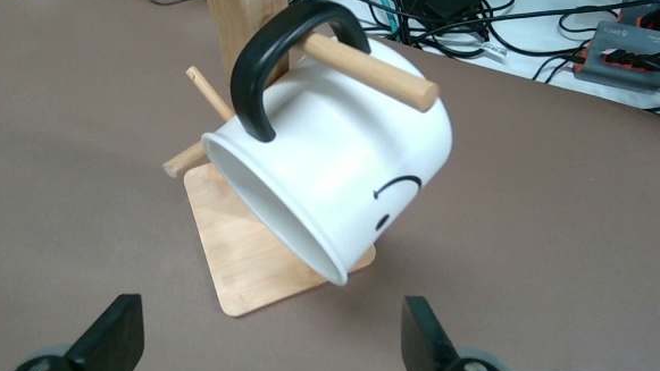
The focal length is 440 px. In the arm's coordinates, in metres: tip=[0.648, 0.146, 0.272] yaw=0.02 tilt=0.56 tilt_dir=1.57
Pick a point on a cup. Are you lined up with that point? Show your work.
Cup: pixel (320, 152)
Spot straight below the gripper: (288, 354)
Offset right in the image ≈ 0.020 m
Offset up in the image ≈ 0.062 m
Image right, in the arm's axes = (cos(yaw), sin(yaw)) = (cos(0.02), sin(0.02)) = (1.000, 0.020)
Image up, in the arm's axes = (-sin(yaw), cos(yaw)) = (-0.020, 1.000)
Move = offset right × image right + offset up × image up = 0.020 × (1.000, 0.020) + 0.062 × (-0.020, 1.000) = (0.019, 0.062) m
Target = tip + move = (0.648, 0.146) + (0.019, 0.062) = (0.667, 0.208) m
Length of the move = √(0.019² + 0.062²) = 0.065 m
Lined up (within 0.02 m)? 0.065 ≥ 0.02, so no
